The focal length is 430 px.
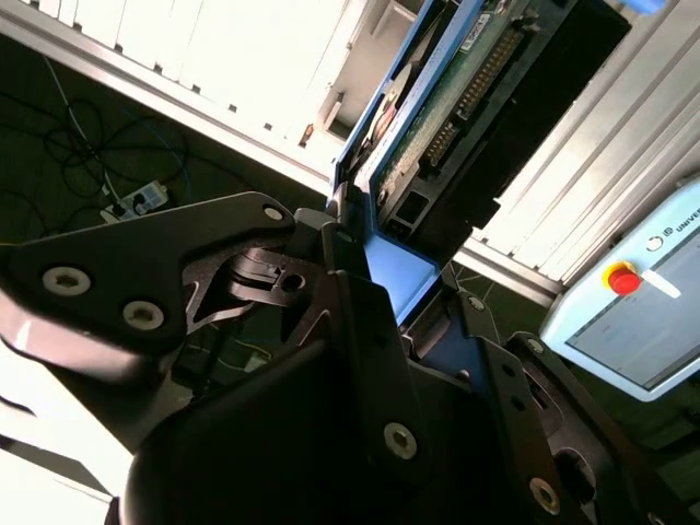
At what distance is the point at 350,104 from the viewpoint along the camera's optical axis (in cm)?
43.3

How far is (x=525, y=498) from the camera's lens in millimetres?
69

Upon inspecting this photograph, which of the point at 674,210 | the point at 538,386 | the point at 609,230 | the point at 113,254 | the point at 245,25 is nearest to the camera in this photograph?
the point at 113,254

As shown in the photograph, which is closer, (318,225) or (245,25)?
(318,225)

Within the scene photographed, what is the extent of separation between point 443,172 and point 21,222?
5.669 feet

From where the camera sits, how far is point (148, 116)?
1273 millimetres

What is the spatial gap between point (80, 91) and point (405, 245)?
1.446 meters

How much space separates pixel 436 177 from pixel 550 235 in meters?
0.441

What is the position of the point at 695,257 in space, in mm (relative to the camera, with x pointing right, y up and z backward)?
(391, 3, -482)

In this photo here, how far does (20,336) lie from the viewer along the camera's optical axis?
2.51 inches

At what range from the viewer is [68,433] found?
0.069m

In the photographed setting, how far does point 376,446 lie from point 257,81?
0.433m

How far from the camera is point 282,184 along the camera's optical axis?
1.373m

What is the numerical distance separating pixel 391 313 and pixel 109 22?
18.07 inches

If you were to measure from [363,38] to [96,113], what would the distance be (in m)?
1.175

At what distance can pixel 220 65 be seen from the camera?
425 millimetres

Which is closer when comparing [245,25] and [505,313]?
[245,25]

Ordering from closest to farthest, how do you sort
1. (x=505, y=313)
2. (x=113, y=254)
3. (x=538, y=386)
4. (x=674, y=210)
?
(x=113, y=254), (x=538, y=386), (x=674, y=210), (x=505, y=313)

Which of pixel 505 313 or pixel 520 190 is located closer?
pixel 520 190

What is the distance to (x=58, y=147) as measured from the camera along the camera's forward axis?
1.317 metres

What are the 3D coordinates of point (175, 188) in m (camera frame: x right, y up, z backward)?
(-0.556, 0.231, -1.385)

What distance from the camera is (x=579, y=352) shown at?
21.90 inches

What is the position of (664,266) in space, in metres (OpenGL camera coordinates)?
(0.360, -0.007, -0.487)
